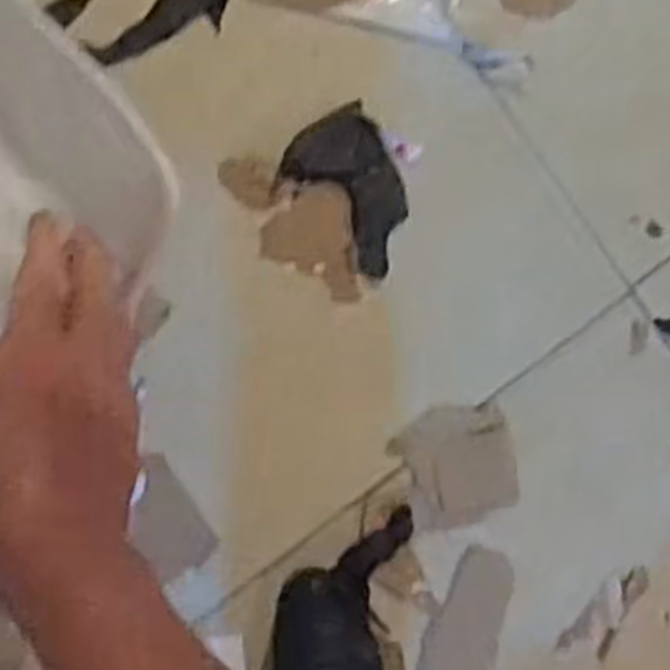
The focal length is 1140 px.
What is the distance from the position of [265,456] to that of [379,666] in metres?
0.227

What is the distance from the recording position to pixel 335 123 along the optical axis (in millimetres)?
1128

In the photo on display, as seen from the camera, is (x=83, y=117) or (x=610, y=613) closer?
(x=83, y=117)

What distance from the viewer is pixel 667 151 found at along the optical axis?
46.40 inches

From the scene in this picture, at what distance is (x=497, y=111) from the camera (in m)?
1.148

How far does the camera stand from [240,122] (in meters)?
1.117

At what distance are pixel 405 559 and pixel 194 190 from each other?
0.423 metres

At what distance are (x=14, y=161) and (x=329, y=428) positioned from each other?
62.7 centimetres

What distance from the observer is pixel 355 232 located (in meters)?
1.139

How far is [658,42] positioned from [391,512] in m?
0.571

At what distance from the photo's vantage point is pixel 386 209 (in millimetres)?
1142

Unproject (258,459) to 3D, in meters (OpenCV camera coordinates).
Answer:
(-0.076, 0.121, 1.138)

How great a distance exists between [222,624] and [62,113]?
683 mm

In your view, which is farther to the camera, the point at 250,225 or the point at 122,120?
the point at 250,225

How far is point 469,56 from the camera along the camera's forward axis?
1146mm

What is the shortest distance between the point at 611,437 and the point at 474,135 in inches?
13.47

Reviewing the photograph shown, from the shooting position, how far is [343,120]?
1131mm

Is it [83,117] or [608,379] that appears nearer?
[83,117]

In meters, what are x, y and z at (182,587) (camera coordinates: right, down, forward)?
(-0.144, 0.238, 1.106)

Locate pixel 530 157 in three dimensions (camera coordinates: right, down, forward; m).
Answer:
(0.200, -0.182, 1.155)

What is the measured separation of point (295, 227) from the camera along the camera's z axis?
113.1cm
